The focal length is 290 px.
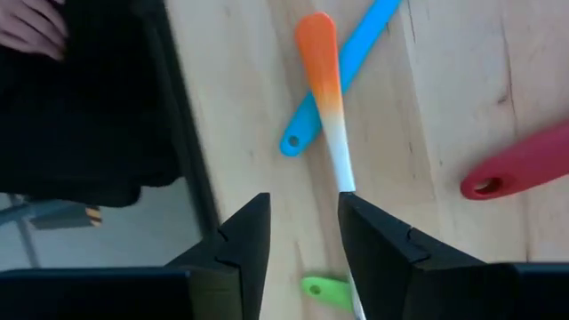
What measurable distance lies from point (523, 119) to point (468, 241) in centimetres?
7.1

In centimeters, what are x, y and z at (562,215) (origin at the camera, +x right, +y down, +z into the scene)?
(14.4, 3.0, 14.8)

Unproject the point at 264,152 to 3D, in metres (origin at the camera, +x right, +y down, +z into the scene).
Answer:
(-0.012, -0.003, 0.189)

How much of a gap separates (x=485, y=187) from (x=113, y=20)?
10.28 inches

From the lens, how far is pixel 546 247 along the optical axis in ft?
0.50

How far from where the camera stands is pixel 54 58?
0.767ft

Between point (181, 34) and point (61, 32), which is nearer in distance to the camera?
point (181, 34)

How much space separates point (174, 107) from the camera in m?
0.20

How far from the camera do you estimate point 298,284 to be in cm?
19.7

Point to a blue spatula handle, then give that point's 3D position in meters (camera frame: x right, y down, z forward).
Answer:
(342,76), at (0.034, -0.046, 0.162)

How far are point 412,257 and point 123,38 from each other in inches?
9.15

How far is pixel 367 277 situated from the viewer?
82mm

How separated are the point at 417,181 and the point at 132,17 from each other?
0.22m

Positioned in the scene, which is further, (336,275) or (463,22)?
(336,275)

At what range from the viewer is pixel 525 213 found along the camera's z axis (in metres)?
0.15

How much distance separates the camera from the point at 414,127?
0.530 ft

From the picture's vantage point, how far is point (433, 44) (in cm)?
15.3

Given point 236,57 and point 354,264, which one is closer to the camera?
point 354,264
